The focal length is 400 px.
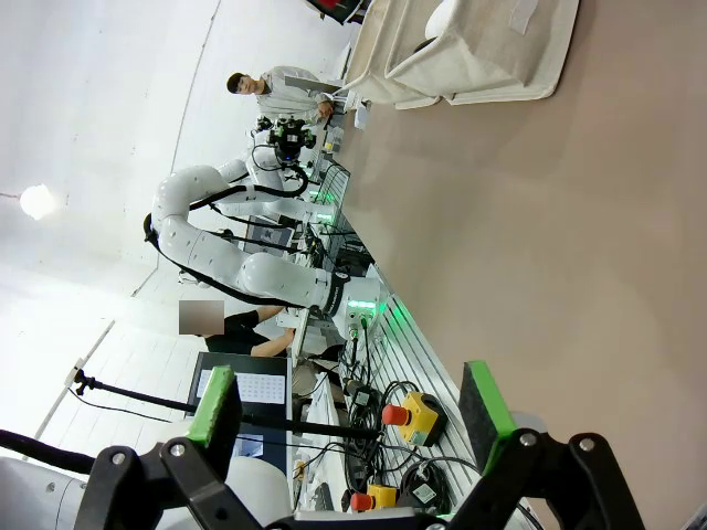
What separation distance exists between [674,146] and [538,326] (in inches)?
7.35

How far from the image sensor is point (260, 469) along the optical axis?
395 mm

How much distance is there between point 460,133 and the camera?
1.794 feet

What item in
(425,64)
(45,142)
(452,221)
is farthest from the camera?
(45,142)

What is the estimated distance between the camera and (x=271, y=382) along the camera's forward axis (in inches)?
53.83

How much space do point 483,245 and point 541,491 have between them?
369 millimetres

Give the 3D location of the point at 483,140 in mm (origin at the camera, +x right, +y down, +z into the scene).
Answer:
(165, -168, 478)

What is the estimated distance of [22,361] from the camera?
2825 millimetres

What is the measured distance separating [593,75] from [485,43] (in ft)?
0.34

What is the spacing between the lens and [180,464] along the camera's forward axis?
8.5 cm

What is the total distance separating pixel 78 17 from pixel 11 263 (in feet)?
10.26

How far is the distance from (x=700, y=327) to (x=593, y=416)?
0.10m

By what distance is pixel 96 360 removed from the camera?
3274 millimetres

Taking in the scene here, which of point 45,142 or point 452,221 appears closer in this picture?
point 452,221

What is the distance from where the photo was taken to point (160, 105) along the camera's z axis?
12.559 feet

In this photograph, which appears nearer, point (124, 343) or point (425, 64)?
point (425, 64)

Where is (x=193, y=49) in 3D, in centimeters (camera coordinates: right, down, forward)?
(-176.1, -244.9, 371.1)

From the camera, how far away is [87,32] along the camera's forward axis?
3.22 meters

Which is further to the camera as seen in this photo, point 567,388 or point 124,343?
point 124,343

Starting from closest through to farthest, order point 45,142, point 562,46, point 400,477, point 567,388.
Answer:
point 567,388 < point 562,46 < point 400,477 < point 45,142

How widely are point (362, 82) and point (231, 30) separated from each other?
411.5 cm

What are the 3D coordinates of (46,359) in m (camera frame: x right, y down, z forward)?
(-2.935, 0.834, 2.991)

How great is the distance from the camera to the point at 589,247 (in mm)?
279
